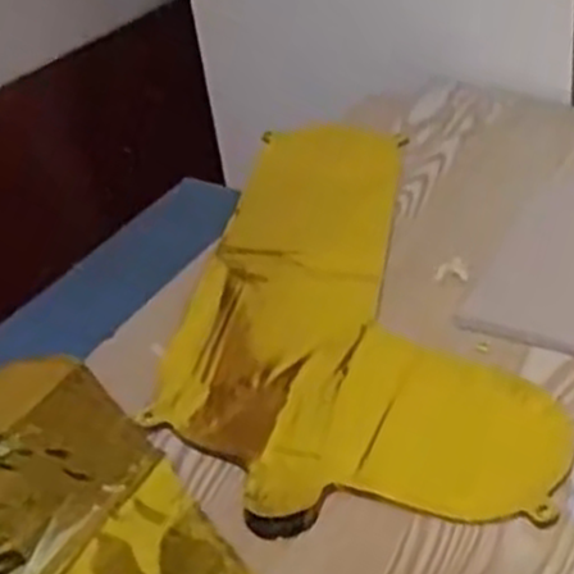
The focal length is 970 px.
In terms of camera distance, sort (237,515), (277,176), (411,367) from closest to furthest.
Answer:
(237,515)
(411,367)
(277,176)

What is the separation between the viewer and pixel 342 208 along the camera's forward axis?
72.0 centimetres

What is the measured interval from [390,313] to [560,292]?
114 millimetres

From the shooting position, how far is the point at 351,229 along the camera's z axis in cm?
70.8

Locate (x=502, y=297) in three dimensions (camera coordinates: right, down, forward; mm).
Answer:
(142, 7, 633)

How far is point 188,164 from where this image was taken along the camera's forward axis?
120.5cm

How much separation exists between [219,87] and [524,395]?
27.59 inches

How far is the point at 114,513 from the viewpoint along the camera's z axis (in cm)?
52.8

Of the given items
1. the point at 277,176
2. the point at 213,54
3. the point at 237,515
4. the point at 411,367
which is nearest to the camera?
the point at 237,515

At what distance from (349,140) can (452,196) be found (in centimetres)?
9.3

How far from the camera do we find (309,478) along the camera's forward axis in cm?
53.4

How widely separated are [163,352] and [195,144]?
608 mm

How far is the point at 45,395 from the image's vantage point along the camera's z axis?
2.052ft

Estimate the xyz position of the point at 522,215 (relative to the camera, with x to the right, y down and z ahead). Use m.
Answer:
(0.173, -0.052, 0.703)

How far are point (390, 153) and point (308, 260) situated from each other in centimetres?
12.2

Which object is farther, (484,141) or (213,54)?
(213,54)

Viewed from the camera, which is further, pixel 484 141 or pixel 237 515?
pixel 484 141

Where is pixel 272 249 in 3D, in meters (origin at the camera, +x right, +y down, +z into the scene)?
(-0.010, -0.028, 0.703)

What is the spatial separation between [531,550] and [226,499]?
6.36 inches

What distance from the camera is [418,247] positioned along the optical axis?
69.2cm

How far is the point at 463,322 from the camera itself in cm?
61.8

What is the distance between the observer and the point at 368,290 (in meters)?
0.662

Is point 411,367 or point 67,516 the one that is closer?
point 67,516
